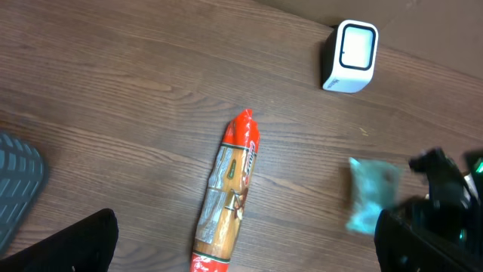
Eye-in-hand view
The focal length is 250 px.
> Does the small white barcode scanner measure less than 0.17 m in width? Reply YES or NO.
YES
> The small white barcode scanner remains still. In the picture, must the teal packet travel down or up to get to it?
up
